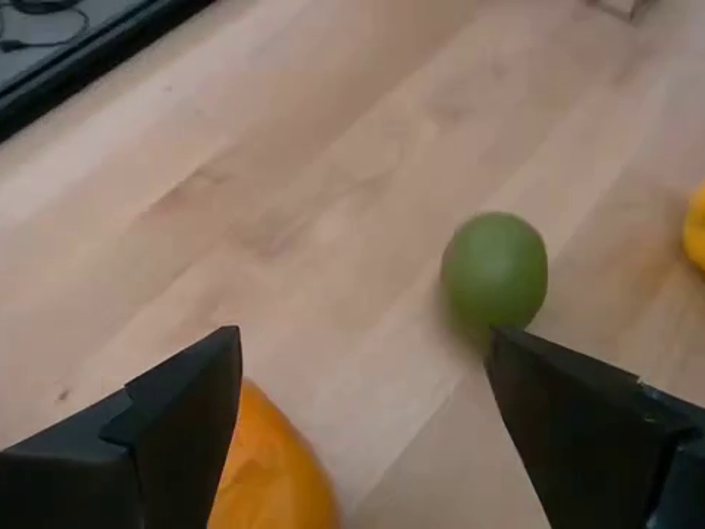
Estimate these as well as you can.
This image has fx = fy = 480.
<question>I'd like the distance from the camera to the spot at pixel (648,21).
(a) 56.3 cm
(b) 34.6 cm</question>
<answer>(b)</answer>
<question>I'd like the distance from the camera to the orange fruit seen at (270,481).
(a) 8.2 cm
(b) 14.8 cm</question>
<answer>(b)</answer>
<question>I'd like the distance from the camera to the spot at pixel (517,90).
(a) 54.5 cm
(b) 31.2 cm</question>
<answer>(b)</answer>
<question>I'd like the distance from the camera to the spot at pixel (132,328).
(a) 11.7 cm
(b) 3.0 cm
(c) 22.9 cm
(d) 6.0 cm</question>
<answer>(c)</answer>
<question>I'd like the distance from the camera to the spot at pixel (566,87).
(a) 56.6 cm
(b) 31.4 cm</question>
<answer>(b)</answer>
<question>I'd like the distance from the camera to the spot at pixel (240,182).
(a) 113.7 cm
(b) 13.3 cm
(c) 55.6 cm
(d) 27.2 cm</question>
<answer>(d)</answer>
